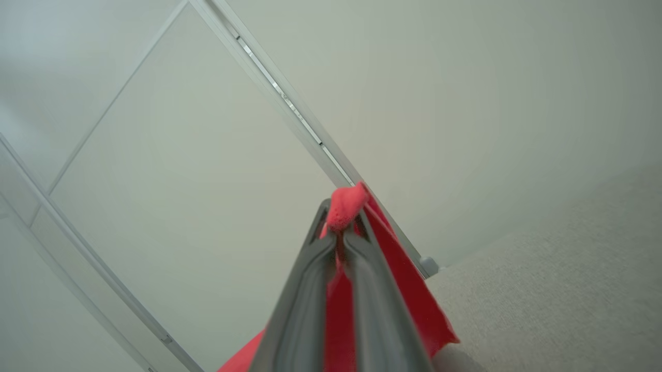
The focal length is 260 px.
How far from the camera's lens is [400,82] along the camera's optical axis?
22.38 inches

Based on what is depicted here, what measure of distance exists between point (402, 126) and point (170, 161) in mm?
662

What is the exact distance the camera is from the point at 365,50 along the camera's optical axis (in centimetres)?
56.7

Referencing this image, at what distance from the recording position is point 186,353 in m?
0.946

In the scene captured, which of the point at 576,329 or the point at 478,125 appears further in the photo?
the point at 478,125

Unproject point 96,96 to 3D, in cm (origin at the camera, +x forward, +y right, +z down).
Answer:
(71.8, -68.7, -26.1)

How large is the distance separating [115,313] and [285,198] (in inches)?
31.07

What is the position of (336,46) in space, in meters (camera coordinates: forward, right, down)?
(0.578, 0.015, -0.318)

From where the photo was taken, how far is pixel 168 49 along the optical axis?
65.8cm

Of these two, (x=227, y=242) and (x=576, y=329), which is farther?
(x=227, y=242)

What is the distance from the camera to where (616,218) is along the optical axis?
307 mm

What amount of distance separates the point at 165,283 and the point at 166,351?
0.897ft

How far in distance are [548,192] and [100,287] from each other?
4.644ft

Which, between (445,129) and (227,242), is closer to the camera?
(445,129)

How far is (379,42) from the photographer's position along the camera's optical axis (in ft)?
1.828

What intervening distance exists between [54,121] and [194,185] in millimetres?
516

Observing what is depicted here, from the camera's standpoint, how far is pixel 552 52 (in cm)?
48.8

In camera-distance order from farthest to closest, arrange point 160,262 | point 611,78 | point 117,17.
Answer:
1. point 160,262
2. point 117,17
3. point 611,78

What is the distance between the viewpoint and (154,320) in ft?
3.077

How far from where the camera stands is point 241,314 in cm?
84.6

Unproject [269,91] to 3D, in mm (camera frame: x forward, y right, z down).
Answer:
(637, -153, -235)

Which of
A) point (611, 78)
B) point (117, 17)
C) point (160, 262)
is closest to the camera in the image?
point (611, 78)

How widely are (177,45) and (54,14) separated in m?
0.408
